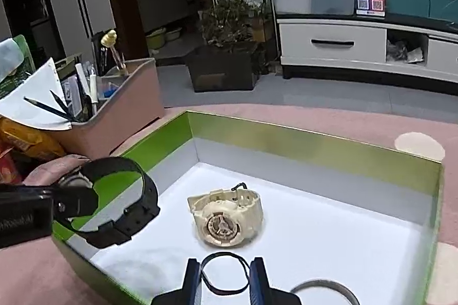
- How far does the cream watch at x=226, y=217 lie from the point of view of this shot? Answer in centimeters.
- Somewhere near 25.9 centimeters.
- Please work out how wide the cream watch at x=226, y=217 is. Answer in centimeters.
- Roughly 6.1 centimeters.
